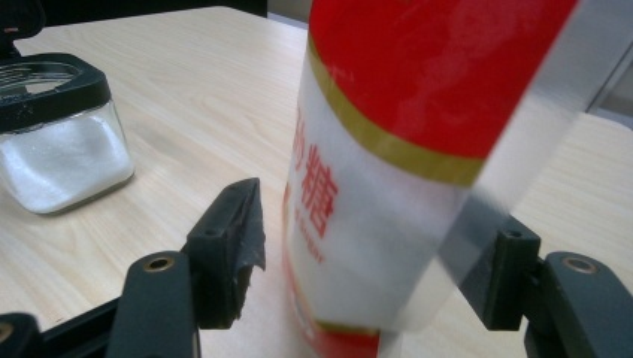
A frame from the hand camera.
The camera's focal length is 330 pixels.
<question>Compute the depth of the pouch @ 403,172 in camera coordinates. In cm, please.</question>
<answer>Roughly 7.0 cm</answer>
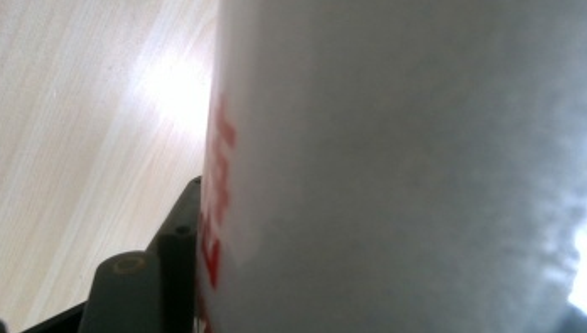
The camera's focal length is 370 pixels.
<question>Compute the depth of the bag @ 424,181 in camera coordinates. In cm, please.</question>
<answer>Roughly 5.1 cm</answer>
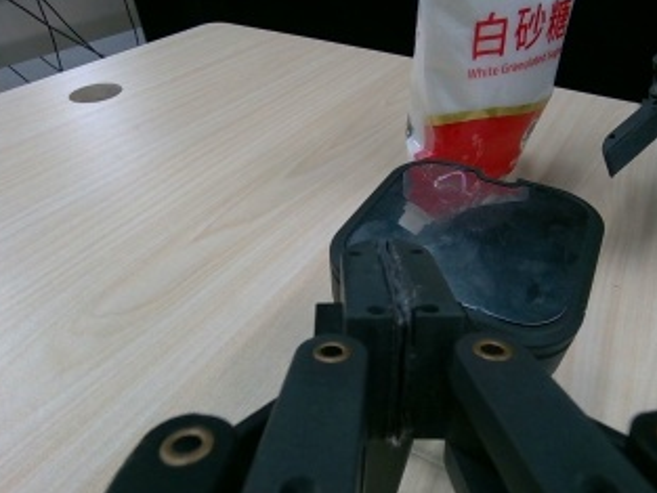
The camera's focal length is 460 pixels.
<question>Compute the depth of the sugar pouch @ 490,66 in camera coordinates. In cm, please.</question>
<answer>Roughly 23.8 cm</answer>
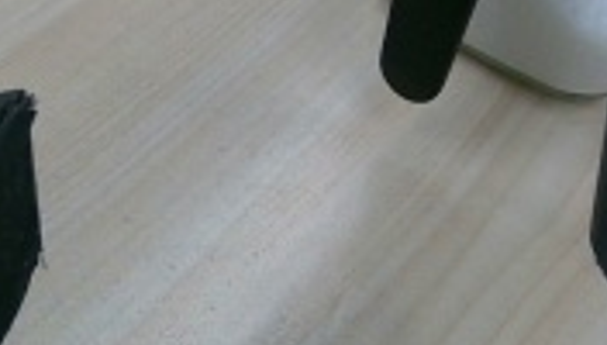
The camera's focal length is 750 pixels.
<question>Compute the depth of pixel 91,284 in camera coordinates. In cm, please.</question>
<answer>Roughly 16.0 cm</answer>
